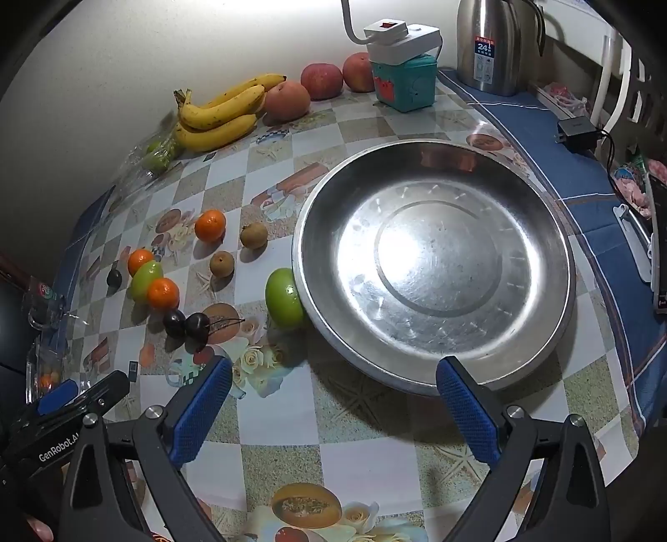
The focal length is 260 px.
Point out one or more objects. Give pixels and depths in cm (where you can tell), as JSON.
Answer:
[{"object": "green fruit", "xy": [286, 298], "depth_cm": 17.7}, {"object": "steel dish", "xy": [433, 267], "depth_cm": 19.8}, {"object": "white power strip", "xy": [402, 40]}, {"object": "steel kettle", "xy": [495, 45]}, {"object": "teal box", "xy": [402, 85], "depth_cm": 25.5}]

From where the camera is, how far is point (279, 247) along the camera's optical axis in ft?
0.782

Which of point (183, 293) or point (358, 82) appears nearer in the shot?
point (183, 293)

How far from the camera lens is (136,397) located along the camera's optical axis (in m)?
0.202

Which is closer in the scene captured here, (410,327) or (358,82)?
(410,327)

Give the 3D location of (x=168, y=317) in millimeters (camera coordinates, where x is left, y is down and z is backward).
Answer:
(155, 29, -206)

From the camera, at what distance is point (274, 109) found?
0.316m

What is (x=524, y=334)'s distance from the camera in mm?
149

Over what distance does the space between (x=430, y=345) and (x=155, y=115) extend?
661mm

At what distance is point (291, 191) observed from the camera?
26.7cm

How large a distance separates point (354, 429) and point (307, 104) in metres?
0.422

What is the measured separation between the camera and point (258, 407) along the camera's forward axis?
180mm

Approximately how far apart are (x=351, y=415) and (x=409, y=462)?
55 millimetres

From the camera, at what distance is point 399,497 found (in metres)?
0.128

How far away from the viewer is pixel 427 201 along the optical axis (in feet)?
0.737

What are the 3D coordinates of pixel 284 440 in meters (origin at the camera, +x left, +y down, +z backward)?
(0.035, 0.115, -0.164)

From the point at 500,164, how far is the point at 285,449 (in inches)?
12.31

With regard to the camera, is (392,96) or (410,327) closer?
(410,327)
